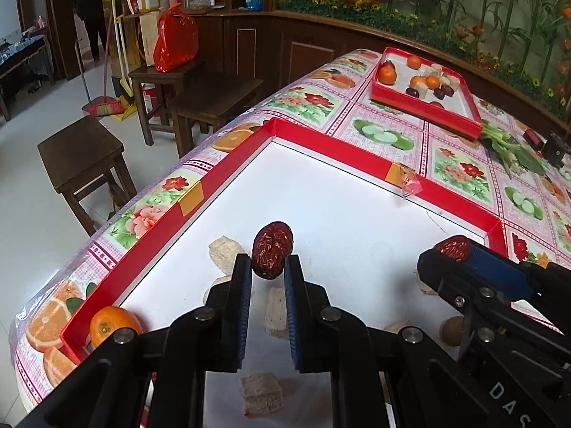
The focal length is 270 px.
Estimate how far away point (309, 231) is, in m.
0.18
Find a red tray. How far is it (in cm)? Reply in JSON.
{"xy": [460, 117], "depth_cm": 28.0}
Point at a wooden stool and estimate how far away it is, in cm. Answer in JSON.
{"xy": [77, 156], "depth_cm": 59.9}
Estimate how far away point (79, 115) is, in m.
1.59
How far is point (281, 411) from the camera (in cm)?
9.8
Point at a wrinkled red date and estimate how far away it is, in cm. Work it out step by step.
Location: (273, 243)
Edge pixels: (254, 240), (286, 257)
Span in the image = √((286 − 254)² + (257 − 240)²) = 36 px
True span ≈ 1.6 cm
Distance from the camera = focal length × true span ÷ span in the image = 270 × 1.6 ÷ 36 = 12.0 cm
